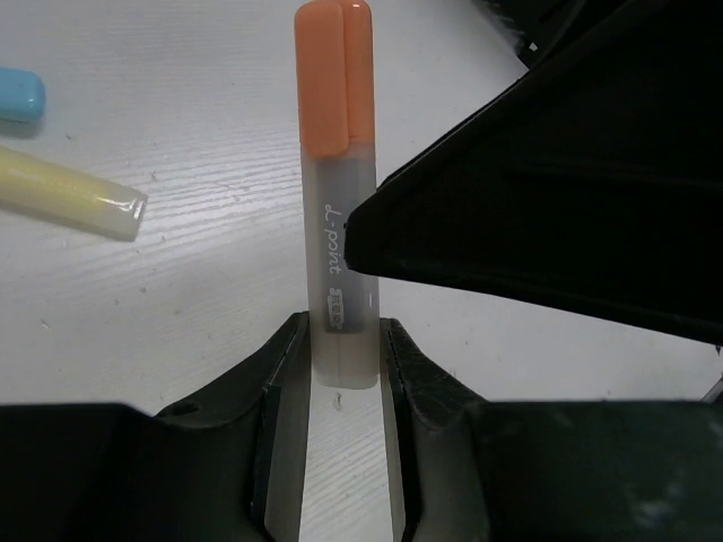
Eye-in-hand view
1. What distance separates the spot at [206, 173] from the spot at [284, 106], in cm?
about 7 centimeters
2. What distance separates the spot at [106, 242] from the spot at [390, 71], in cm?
about 23 centimeters
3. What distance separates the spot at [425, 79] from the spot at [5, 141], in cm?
about 28 centimeters
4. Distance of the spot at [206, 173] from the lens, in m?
about 0.25 meters
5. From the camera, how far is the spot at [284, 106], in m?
about 0.28 meters
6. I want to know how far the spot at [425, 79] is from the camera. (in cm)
about 35 centimeters
